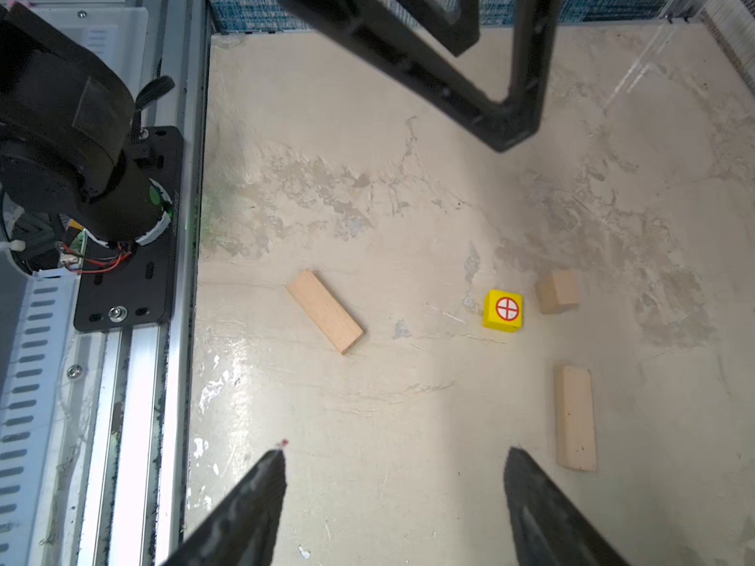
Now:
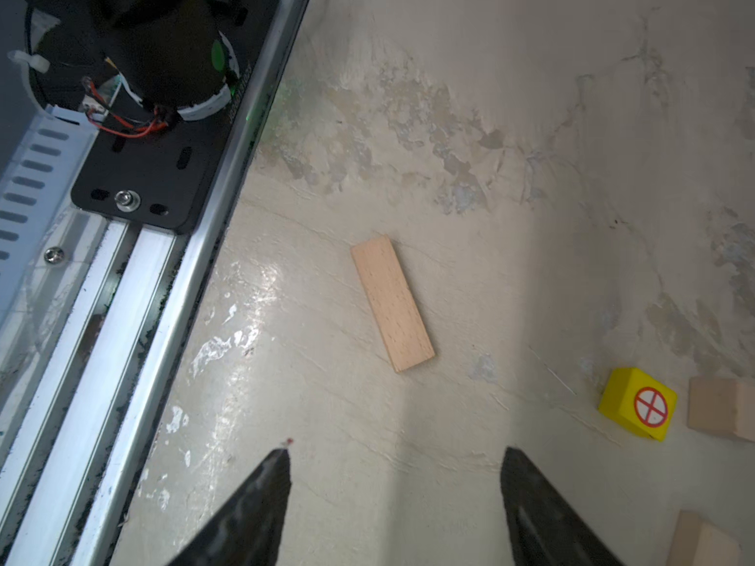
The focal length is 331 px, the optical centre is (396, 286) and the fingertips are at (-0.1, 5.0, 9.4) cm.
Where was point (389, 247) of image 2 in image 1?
[312, 276]
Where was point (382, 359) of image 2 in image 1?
[331, 350]
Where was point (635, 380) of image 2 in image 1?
[493, 296]
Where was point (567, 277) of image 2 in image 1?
[438, 250]
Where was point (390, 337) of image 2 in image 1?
[330, 332]
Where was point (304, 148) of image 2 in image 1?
[233, 233]
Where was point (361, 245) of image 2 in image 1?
[292, 281]
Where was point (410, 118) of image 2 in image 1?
[301, 187]
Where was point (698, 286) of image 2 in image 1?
[523, 225]
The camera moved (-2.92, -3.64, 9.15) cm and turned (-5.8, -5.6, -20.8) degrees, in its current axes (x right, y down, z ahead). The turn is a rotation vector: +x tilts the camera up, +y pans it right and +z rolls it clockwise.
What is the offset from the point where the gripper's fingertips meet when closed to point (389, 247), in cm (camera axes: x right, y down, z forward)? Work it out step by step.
Match in image 1: (312, 276)
Lens distortion: small
Without the rotation = (312, 276) rotated by (5.8, 5.6, 20.8) degrees = (359, 220)
Shift in x = 359 - 389 = -30 px
Pixels from centre = 359 - 396 = -37 px
Depth = (focal length · move right - pixels from centre · move ahead) / shift = (331 · (-2.92) - (-37) · 9.15) / (-30) = (-966.52 - (-338.55)) / (-30) = -627.97 / (-30) = 20.9 cm
Right of the camera ≈ -0.4 cm
Down from the camera ≈ -2.3 cm
From the fingertips = (right, down, depth) - fingertips = (-0.4, -2.3, 20.9) - (-0.1, 5.0, 9.4) = (-0.3, -7.3, 11.5) cm
Is that point where the fingertips would close? no
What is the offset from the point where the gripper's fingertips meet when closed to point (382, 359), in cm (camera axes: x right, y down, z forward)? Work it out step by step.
Match in image 1: (331, 350)
Lens distortion: small
Without the rotation = (331, 350) rotated by (5.8, 5.6, 20.8) degrees = (352, 295)
Shift in y = 295 - 359 = -64 px
Pixels from centre = 295 - 286 = 9 px
Depth = (focal length · move down - pixels from centre · move ahead) / shift = (331 · (-3.64) - 9 · 9.15) / (-64) = (-1204.84 - 82.35) / (-64) = -1287.19 / (-64) = 20.1 cm
Right of the camera ≈ -0.9 cm
Down from the camera ≈ 4.1 cm
From the fingertips = (right, down, depth) - fingertips = (-0.9, 4.1, 20.1) - (-0.1, 5.0, 9.4) = (-0.8, -0.9, 10.7) cm
Is that point where the fingertips would close? no
